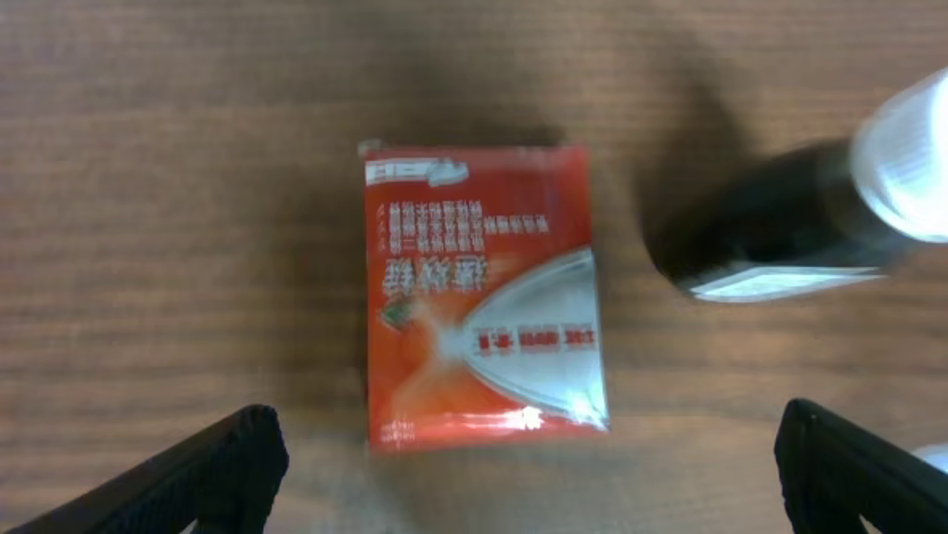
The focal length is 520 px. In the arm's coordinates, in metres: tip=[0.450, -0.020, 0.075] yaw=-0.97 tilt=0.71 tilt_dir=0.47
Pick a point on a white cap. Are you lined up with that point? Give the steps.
White cap: pixel (940, 145)
Spot straight below the gripper: (492, 412)
Offset right in the image ≈ 0.078 m
Offset up in the image ≈ 0.052 m
Image right, in the arm's axes = (cos(yaw), sin(yaw)) = (cos(-0.97), sin(-0.97)) = (0.565, -0.825)
Image up, in the arm's axes = (-sin(yaw), cos(yaw)) = (0.825, 0.565)
Move = offset right * image right + offset up * image up = 0.078 * (0.565, -0.825) + 0.052 * (0.825, 0.565) = (0.087, -0.035) m
Goal = tip + move = (0.450, -0.020) + (0.087, -0.035) = (0.537, -0.055) m
Distance to move = sqrt(0.087^2 + (-0.035)^2) = 0.094 m
Lined up (within 0.02 m)? 0.094 >= 0.02, so no
